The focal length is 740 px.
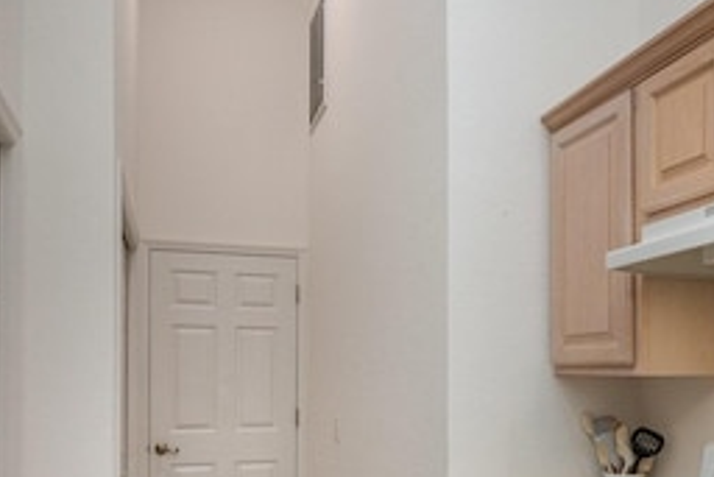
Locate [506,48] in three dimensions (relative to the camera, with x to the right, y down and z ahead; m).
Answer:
(0.49, -0.58, 2.43)

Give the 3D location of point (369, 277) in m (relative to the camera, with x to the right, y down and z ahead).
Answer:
(0.07, 0.18, 3.14)

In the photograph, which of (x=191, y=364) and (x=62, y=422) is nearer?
(x=62, y=422)

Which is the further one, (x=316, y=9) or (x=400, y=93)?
(x=316, y=9)

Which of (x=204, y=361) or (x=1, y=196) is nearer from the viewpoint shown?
(x=1, y=196)

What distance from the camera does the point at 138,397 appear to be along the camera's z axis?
14.1ft

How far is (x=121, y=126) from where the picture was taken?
3126 mm

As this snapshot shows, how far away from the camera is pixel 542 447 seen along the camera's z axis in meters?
2.20

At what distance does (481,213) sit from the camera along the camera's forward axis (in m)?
2.30

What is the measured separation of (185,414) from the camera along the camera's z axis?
441 cm

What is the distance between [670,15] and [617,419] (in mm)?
1294

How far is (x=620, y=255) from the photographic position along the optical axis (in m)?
1.73

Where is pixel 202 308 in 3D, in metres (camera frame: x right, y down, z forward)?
(-0.87, 0.44, 4.53)

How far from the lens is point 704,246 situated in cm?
152

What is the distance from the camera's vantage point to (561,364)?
7.13 feet

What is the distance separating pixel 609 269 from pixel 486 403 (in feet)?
1.93

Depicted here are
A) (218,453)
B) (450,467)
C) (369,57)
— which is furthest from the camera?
(218,453)

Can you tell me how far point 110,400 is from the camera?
2.58 metres

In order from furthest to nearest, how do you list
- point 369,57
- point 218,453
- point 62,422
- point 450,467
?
point 218,453
point 369,57
point 62,422
point 450,467

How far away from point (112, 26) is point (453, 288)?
4.97 feet

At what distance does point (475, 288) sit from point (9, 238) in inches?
57.2

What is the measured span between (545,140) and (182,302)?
8.97 feet

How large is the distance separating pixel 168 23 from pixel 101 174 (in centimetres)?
238
